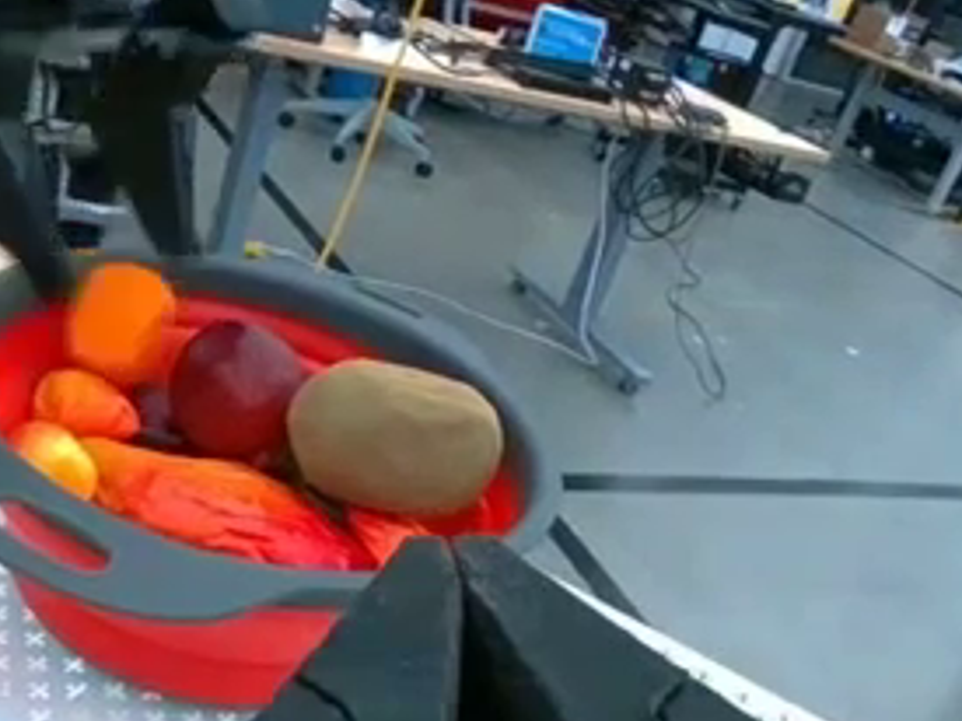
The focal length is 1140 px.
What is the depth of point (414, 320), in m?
0.44
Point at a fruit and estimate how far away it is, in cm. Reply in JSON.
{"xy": [239, 369], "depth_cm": 37.7}
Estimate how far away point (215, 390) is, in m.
0.38
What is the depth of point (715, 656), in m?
2.28
